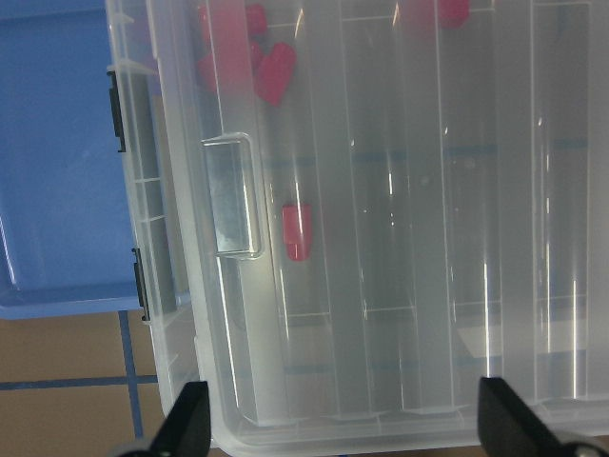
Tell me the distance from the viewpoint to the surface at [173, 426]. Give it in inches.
4.6 in.
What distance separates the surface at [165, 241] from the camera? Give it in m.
That's 0.315 m.
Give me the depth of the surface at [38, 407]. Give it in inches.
Approximately 20.3 in.
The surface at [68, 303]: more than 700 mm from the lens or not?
no
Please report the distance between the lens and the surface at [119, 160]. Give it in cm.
Close to 46.2 cm.
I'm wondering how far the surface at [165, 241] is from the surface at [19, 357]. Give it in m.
That's roughly 0.327 m.
